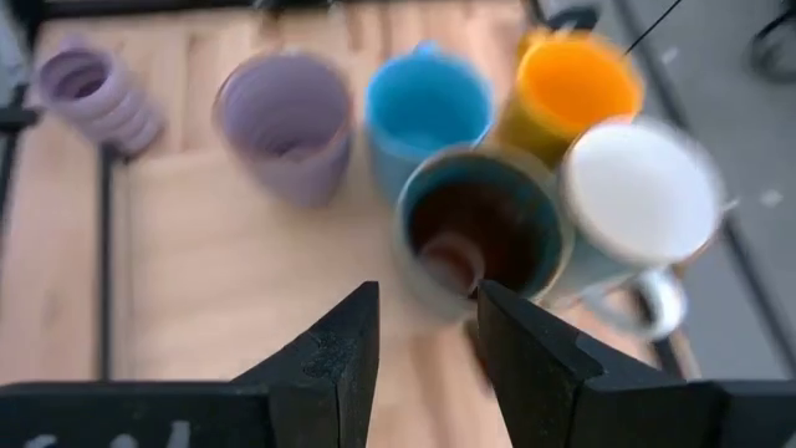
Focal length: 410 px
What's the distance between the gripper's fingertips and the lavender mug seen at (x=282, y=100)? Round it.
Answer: 9 in
